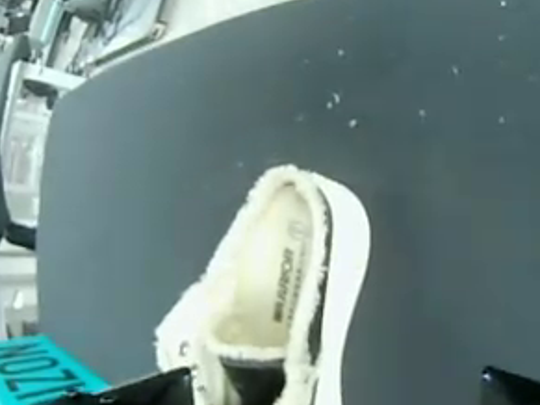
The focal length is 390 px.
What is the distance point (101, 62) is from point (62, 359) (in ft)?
6.36

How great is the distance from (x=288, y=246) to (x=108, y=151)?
30.9cm

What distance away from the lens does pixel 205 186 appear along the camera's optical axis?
1.131 feet

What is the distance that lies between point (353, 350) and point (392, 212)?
0.10 metres

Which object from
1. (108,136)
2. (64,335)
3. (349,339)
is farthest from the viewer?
(64,335)

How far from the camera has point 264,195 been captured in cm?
24.6

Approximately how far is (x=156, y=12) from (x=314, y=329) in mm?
1828

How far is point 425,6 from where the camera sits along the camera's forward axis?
24.1 centimetres

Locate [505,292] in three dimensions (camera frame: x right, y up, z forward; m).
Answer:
(0.136, -0.051, 0.194)

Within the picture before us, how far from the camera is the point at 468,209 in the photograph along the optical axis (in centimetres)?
21.3

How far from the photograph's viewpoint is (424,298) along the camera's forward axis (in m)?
0.22

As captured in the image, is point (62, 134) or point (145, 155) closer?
point (145, 155)

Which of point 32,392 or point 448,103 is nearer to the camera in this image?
point 448,103

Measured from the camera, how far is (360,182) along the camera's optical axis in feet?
0.84

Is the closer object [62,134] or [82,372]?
[82,372]

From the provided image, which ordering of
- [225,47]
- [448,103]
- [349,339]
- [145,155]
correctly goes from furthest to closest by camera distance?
[145,155] > [225,47] > [349,339] > [448,103]

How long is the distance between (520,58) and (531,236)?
114 mm

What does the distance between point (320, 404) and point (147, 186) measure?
0.901ft

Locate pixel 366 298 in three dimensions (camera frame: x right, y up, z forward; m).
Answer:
(0.063, -0.063, 0.247)

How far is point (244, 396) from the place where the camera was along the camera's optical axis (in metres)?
0.21

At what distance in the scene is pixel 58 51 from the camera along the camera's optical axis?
256.7 cm

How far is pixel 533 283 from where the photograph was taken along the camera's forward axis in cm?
18.5

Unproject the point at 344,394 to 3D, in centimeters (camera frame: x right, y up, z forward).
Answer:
(4.9, -13.5, 24.9)
